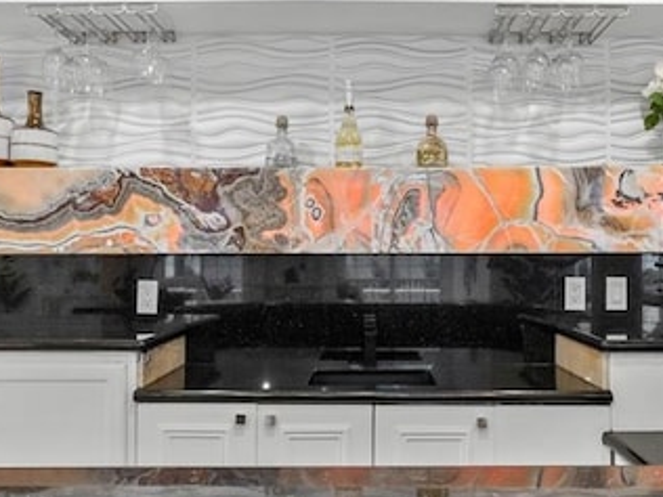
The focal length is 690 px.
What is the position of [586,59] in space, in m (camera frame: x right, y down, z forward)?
(1.11, -0.82, 2.93)

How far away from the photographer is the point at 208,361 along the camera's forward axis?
9.49 ft

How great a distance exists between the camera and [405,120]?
296 centimetres

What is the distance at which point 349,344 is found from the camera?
2.90 metres

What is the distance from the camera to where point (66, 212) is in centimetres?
272

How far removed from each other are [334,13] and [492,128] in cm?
83

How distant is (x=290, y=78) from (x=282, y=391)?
1402 mm

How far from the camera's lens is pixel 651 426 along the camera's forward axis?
2.15 meters

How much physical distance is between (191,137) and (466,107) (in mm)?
1188

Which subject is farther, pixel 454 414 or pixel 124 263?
pixel 124 263

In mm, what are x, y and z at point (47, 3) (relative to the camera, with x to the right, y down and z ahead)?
(-1005, -876, 2532)

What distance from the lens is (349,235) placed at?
2.63 meters

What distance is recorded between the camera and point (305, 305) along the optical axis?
292 cm

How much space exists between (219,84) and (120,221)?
745mm

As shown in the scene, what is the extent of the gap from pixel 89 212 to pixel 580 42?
80.8 inches

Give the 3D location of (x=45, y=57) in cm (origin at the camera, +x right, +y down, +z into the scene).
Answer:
(-114, -77, 285)

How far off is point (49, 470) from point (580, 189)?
222cm

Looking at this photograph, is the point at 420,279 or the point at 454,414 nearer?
the point at 454,414

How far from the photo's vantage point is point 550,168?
2593 millimetres

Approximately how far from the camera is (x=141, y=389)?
7.57ft
